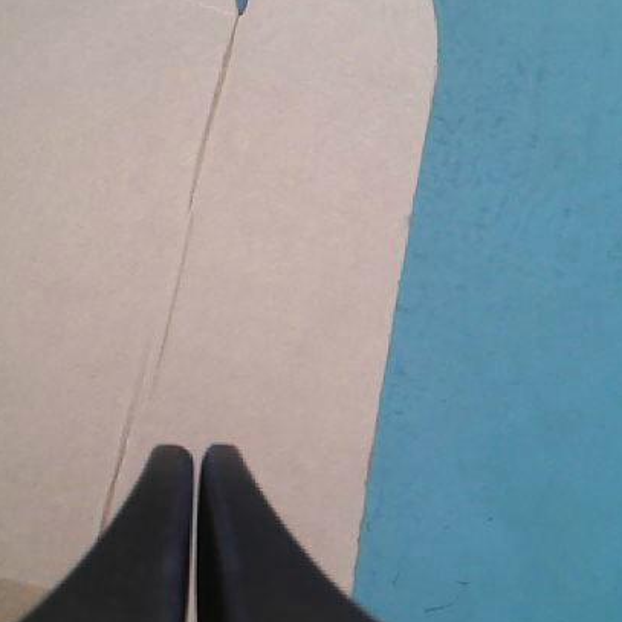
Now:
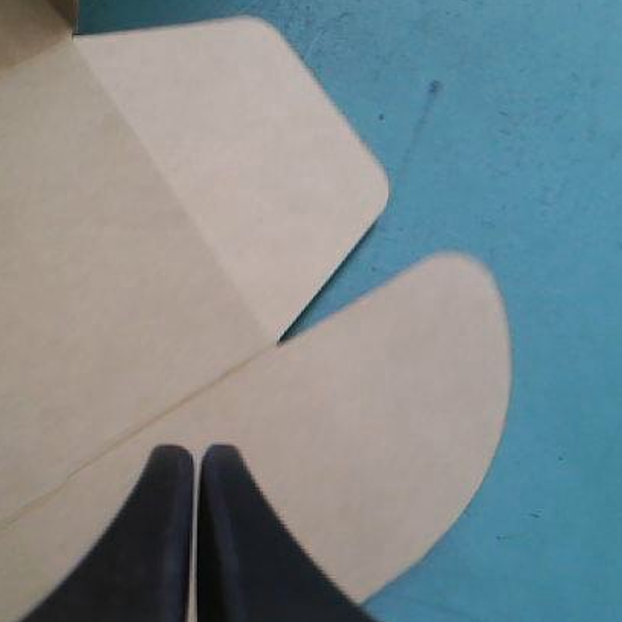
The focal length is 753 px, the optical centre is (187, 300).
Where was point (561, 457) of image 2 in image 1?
[490, 517]
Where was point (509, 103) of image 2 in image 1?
[448, 105]
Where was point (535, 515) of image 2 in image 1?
[463, 582]
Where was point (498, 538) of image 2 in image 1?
[426, 610]
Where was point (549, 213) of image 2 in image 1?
[487, 239]
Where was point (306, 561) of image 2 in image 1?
on the gripper
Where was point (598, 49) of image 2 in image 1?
[546, 32]
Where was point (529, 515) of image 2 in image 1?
[457, 583]
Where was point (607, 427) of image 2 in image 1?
[537, 480]
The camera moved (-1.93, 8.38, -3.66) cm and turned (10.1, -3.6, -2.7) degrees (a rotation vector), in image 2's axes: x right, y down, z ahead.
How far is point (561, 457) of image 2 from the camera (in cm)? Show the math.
In image 1: (490, 517)
Lens distortion: small
Without the rotation = (490, 517) rotated by (-10.1, 3.6, 2.7) degrees = (556, 696)
Parallax in y = 696 - 457 = 239 px
Pixels from centre = 696 - 300 = 396 px
Depth = (focal length * move down - pixels from centre * move ahead) / parallax = (753 * 8.38 - 396 * (-3.66)) / 239 = (6310.14 - (-1449.36)) / 239 = 7759.5 / 239 = 32.5 cm
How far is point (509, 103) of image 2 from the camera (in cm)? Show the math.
In image 1: (448, 105)
Lens distortion: small
Without the rotation = (448, 105) rotated by (-10.1, 3.6, 2.7) degrees = (500, 252)
Parallax in y = 252 - 103 = 149 px
Pixels from centre = 252 - 300 = -48 px
Depth = (focal length * move down - pixels from centre * move ahead) / parallax = (753 * 8.38 - (-48) * (-3.66)) / 149 = (6310.14 - 175.68) / 149 = 6134.46 / 149 = 41.2 cm
